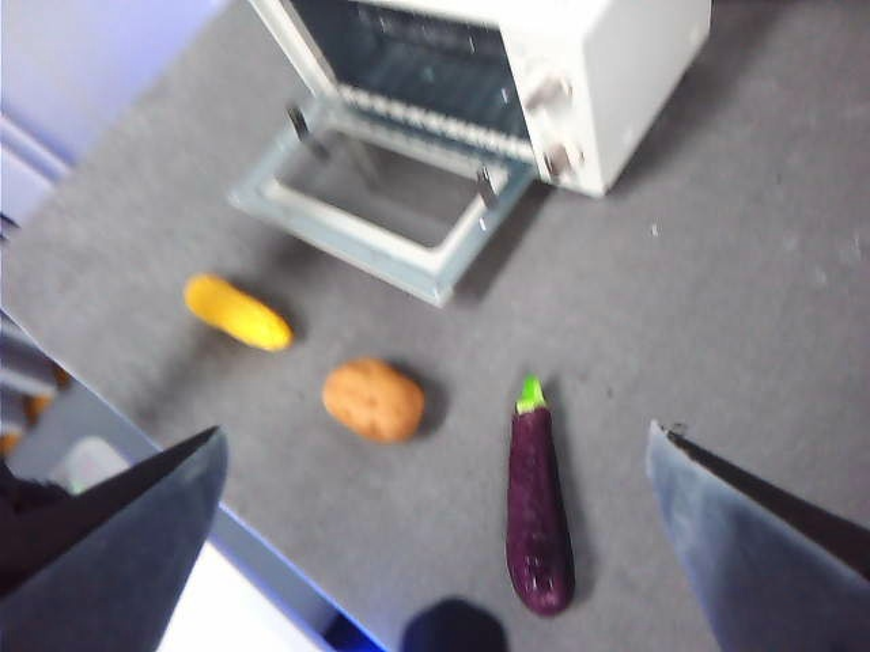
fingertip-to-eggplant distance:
330 mm
